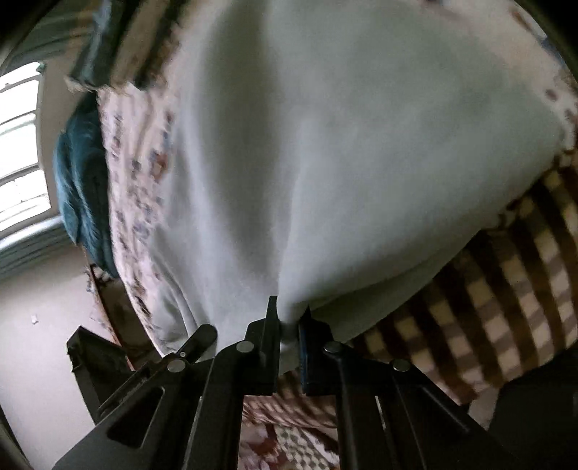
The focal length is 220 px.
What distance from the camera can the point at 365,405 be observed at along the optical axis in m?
0.052

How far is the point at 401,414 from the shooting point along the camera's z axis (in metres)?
0.049

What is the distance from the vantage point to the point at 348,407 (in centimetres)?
5.2

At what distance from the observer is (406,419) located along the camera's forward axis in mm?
45

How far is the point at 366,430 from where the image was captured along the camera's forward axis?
0.043 meters

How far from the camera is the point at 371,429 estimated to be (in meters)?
0.042

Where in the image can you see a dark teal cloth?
(79, 188)

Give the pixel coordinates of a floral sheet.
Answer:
(137, 188)

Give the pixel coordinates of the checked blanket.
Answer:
[506, 297]
